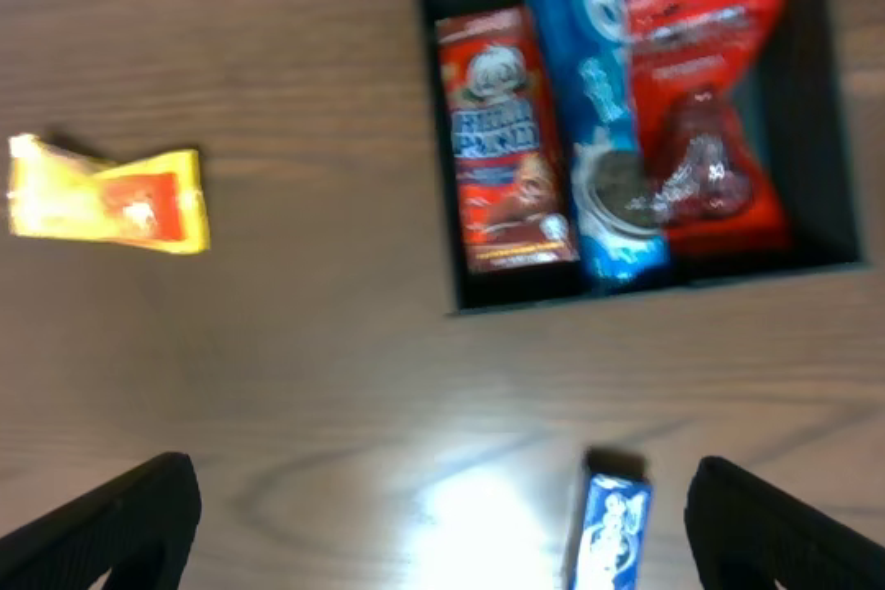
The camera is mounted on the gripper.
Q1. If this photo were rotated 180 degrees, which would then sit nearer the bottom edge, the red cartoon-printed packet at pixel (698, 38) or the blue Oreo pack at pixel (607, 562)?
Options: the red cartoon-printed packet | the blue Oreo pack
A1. the red cartoon-printed packet

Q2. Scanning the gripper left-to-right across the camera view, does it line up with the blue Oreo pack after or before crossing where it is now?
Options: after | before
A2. after

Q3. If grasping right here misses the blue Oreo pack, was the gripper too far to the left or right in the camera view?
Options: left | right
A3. left

